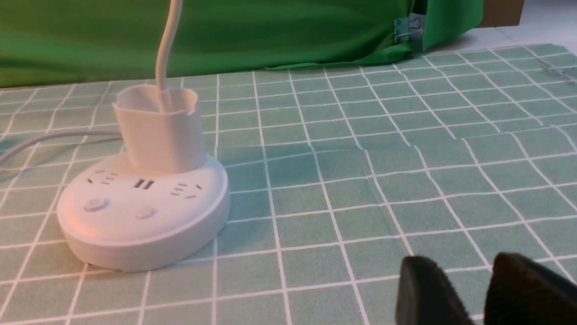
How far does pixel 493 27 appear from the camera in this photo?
0.734m

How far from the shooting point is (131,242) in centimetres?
32.9

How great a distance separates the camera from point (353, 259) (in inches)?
13.44

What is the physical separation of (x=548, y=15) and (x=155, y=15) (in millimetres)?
620

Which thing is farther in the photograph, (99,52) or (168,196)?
(99,52)

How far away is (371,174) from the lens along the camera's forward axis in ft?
1.405

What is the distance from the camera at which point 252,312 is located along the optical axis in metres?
0.306

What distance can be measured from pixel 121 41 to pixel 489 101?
470 mm

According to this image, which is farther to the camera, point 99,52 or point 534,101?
point 99,52

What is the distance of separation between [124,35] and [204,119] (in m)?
0.193

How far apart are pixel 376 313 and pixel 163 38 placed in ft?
0.828

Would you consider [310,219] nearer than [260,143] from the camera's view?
Yes

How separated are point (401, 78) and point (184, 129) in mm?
329

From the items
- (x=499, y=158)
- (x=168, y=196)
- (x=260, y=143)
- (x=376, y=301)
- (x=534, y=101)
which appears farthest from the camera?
(x=534, y=101)

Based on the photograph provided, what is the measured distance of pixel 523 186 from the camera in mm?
402

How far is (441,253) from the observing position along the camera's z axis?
1.121ft

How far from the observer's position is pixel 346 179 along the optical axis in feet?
1.387

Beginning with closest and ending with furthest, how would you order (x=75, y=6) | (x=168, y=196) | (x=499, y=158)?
(x=168, y=196), (x=499, y=158), (x=75, y=6)

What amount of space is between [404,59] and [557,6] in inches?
14.32

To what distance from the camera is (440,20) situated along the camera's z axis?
2.128ft

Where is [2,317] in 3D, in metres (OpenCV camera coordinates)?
(-0.192, 0.104, 0.313)

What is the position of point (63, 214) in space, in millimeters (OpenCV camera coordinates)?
(-171, 40, 357)

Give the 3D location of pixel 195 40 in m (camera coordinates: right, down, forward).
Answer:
(-0.124, -0.163, 0.626)
